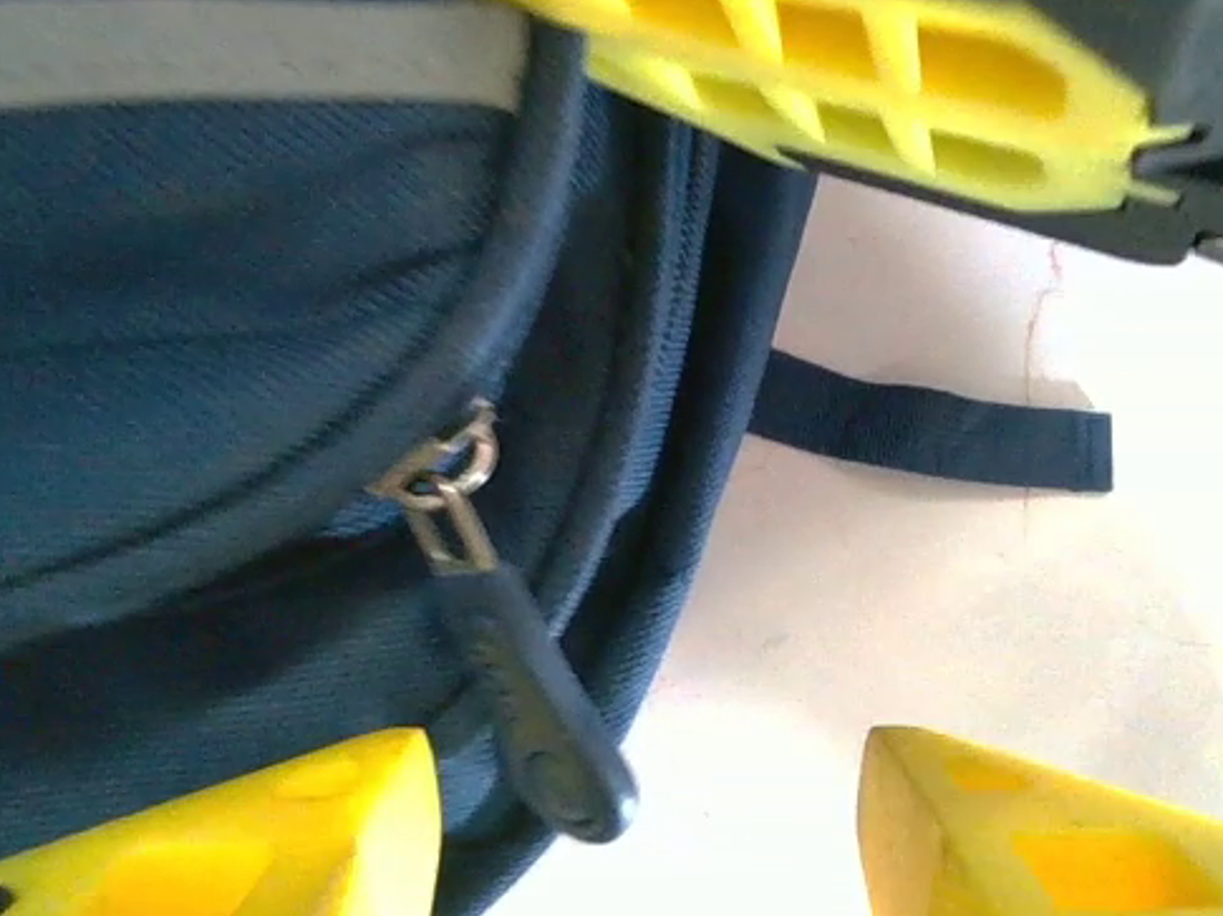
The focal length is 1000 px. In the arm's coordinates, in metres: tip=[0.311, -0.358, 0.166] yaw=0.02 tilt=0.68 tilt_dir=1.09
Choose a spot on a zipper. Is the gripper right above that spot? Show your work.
Zipper: pixel (566, 765)
Going straight down, the gripper lands at: (648, 779)
Error right in the image ≈ -0.009 m
Error up in the image ≈ 0.002 m
Image right, in the arm's axes = (cos(yaw), sin(yaw)) = (cos(0.02), sin(0.02)) = (1.000, 0.020)
Image up, in the arm's axes = (-sin(yaw), cos(yaw)) = (-0.020, 1.000)
Move = error right × image right + error up × image up = -0.009 × (1.000, 0.020) + 0.002 × (-0.020, 1.000) = (-0.009, 0.002) m
Target = tip + move = (0.311, -0.358) + (-0.009, 0.002) = (0.302, -0.356) m
Distance to move = √((-0.009)² + 0.002²) = 0.009 m
Lined up (within 0.02 m)? 0.009 < 0.02, so yes
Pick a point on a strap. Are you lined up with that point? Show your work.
Strap: pixel (919, 430)
Going straight down, the gripper lands at: (648, 779)
Error right in the image ≈ 0.136 m
Error up in the image ≈ 0.054 m
Image right, in the arm's axes = (cos(yaw), sin(yaw)) = (cos(0.02), sin(0.02)) = (1.000, 0.020)
Image up, in the arm's axes = (-sin(yaw), cos(yaw)) = (-0.020, 1.000)
Move = error right × image right + error up × image up = 0.136 × (1.000, 0.020) + 0.054 × (-0.020, 1.000) = (0.135, 0.057) m
Target = tip + move = (0.311, -0.358) + (0.135, 0.057) = (0.446, -0.301) m
Distance to move = √(0.135² + 0.057²) = 0.147 m
Lined up (within 0.02 m)? 0.147 ≥ 0.02, so no
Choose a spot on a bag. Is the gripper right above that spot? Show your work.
Bag: pixel (218, 223)
Going straight down, the gripper lands at: (648, 779)
Error right in the image ≈ -0.040 m
Error up in the image ≈ 0.050 m
Image right, in the arm's axes = (cos(yaw), sin(yaw)) = (cos(0.02), sin(0.02)) = (1.000, 0.020)
Image up, in the arm's axes = (-sin(yaw), cos(yaw)) = (-0.020, 1.000)
Move = error right × image right + error up × image up = -0.040 × (1.000, 0.020) + 0.050 × (-0.020, 1.000) = (-0.041, 0.049) m
Target = tip + move = (0.311, -0.358) + (-0.041, 0.049) = (0.270, -0.309) m
Distance to move = √((-0.041)² + 0.049²) = 0.064 m
Lined up (within 0.02 m)? 0.064 ≥ 0.02, so no
